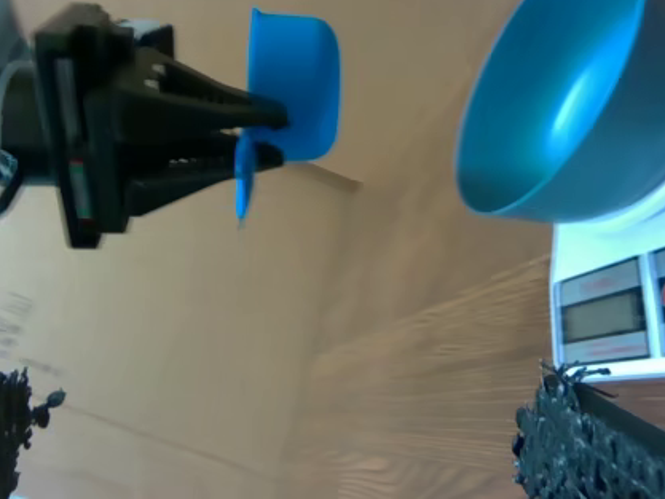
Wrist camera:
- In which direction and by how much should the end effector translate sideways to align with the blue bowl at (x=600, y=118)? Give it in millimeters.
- 142 mm right, approximately.
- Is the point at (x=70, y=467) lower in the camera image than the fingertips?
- Yes.
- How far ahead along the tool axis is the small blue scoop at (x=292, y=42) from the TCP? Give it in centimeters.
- Approximately 20.1 cm.
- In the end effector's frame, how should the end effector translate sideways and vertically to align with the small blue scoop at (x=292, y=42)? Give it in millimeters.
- It's 4 mm right and 40 mm up in the gripper's frame.
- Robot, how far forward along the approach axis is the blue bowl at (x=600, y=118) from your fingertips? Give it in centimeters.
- That'd be 15.6 cm.
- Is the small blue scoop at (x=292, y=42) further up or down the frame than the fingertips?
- In the frame, the small blue scoop at (x=292, y=42) appears further up.
